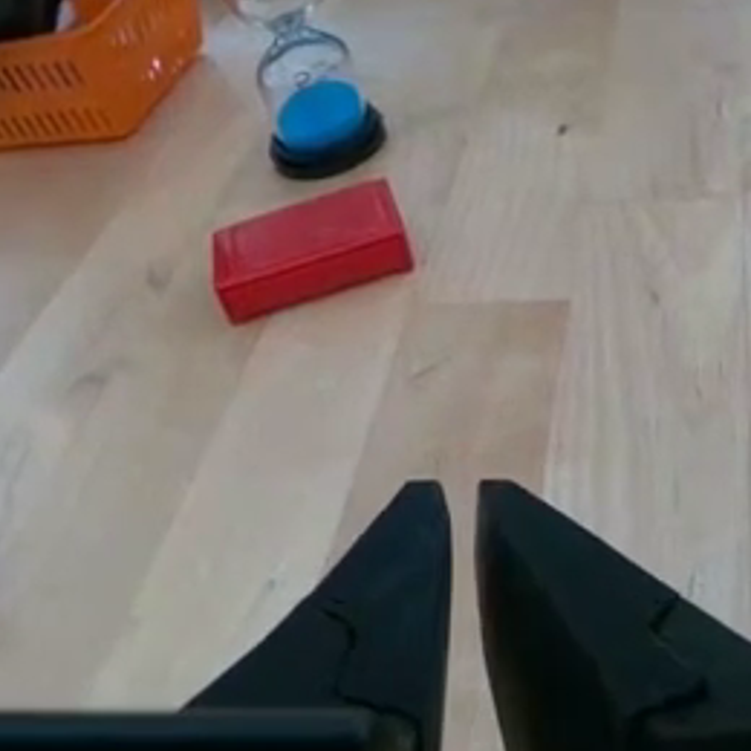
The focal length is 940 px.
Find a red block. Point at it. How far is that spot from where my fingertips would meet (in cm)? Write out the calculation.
Where the fingertips would meet: pixel (452, 510), depth ~ 11.0 cm
Red block: pixel (322, 246), depth ~ 29.1 cm
Ahead = object depth - fingertip depth = 29.1 - 11.0 = 18.1 cm
Right of the fingertips ~ -2.4 cm
Down from the fingertips ~ -5.0 cm
Total distance = sqrt(ahead**2 + right**2 + down**2) = sqrt(18.1**2 + (-2.4)**2 + (-5.0)**2) = 18.9 cm
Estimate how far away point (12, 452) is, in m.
0.282
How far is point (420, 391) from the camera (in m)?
0.254
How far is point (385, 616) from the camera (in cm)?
7.1
